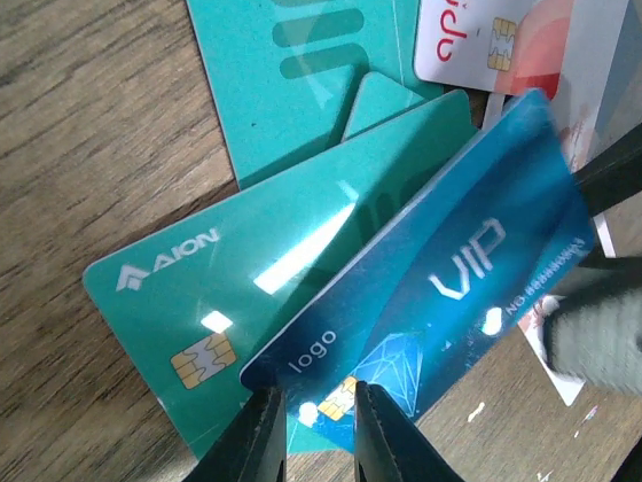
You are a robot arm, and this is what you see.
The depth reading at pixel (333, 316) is 3.7 inches.
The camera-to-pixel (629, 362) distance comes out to 3.7 inches.
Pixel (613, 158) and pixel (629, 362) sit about 2.0 inches from each other.
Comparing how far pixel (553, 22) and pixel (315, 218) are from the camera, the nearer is pixel (315, 218).
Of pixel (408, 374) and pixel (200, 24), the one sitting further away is pixel (408, 374).
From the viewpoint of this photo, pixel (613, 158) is 4.5 inches away.
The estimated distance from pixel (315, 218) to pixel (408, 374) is 1.8 inches.
